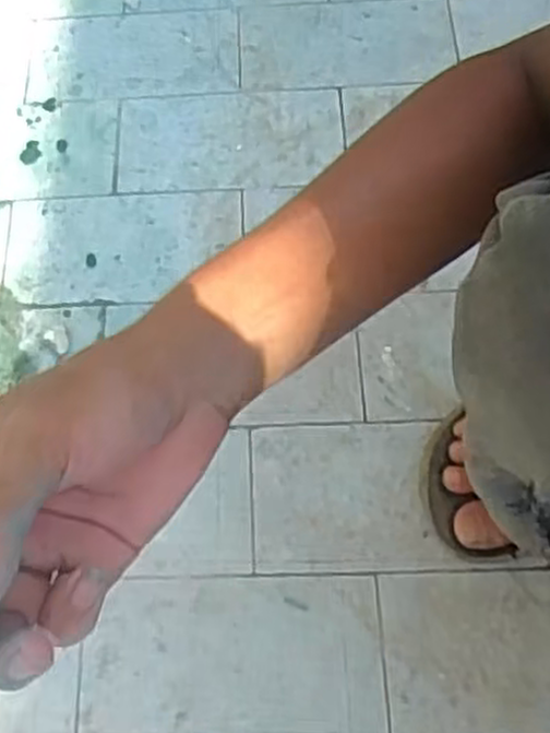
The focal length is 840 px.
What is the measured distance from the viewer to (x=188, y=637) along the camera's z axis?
2.028 feet

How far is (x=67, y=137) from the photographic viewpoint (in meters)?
0.731

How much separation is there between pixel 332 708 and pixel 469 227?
1.163ft

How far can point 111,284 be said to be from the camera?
68.8cm

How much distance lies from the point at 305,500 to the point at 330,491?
2.0cm

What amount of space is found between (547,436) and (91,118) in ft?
1.936

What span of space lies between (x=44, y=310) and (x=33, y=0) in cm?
32.7

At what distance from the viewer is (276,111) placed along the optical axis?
0.735 m

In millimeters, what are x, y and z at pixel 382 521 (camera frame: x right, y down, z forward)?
(74, 104, 640)

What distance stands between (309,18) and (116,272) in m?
0.315

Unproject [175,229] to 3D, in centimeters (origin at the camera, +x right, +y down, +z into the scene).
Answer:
(-8.5, -11.6, 70.1)

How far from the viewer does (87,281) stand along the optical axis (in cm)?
69.0

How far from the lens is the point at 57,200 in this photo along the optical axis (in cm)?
71.0

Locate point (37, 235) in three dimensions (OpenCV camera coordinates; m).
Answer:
(-0.203, -0.111, 0.701)

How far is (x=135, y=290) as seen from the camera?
686mm

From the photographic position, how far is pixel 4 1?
768mm

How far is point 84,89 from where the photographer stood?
0.741m
